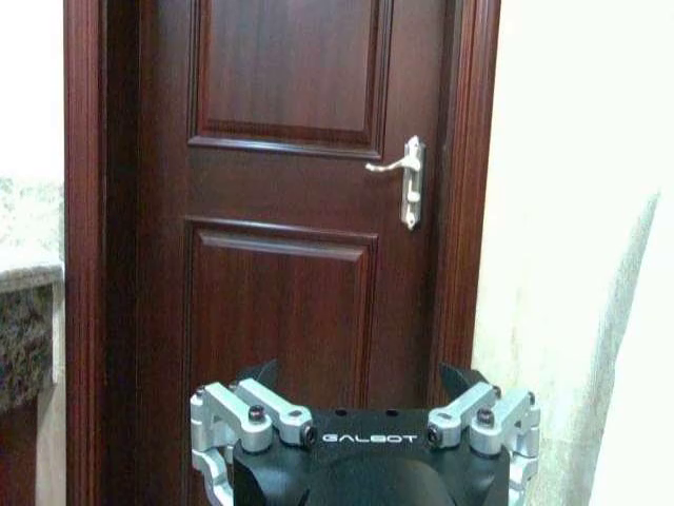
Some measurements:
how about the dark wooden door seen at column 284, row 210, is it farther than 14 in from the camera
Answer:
yep
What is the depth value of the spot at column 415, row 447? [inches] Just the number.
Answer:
4.9
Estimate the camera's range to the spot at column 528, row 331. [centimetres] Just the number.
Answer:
62.5
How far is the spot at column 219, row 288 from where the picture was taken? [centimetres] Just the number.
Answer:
76.9
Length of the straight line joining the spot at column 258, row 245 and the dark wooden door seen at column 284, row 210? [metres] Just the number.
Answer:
0.083
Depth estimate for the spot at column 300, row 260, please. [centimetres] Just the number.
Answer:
75.2
